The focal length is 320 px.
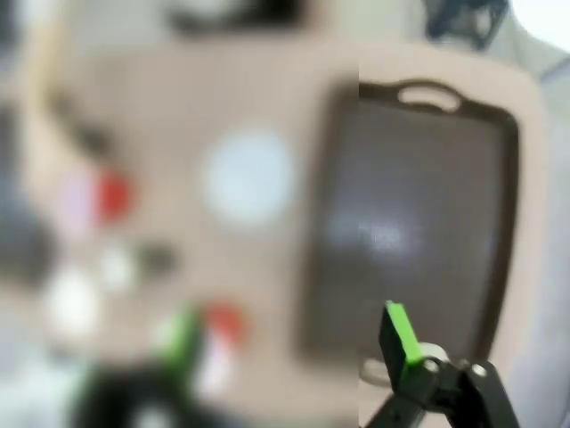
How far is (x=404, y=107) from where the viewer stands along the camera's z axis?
0.407 meters

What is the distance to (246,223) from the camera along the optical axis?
444 mm

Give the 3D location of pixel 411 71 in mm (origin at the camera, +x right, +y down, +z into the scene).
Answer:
(181, -213, 407)

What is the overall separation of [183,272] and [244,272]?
0.094m

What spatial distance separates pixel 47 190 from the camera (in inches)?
19.69

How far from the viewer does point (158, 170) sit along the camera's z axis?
0.463 m

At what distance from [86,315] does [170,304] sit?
0.190m

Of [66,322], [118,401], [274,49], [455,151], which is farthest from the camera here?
[66,322]

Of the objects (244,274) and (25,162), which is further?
(25,162)

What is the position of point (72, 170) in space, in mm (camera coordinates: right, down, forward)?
(-385, -89, 491)

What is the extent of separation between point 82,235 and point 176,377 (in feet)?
1.686

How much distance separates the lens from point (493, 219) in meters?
0.390

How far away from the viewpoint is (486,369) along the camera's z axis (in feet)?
0.275

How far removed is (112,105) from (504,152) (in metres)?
0.629

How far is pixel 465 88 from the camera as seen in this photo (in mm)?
395

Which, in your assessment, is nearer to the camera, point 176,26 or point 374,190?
point 374,190

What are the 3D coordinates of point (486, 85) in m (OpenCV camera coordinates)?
(0.301, -0.202, 0.390)

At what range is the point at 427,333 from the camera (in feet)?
1.337

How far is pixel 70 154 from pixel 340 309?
0.531 metres

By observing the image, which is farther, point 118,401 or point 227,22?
point 227,22

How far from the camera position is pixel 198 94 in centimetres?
45.4

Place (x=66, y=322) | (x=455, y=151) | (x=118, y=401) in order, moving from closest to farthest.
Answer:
(x=118, y=401), (x=455, y=151), (x=66, y=322)

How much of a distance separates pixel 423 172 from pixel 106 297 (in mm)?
534
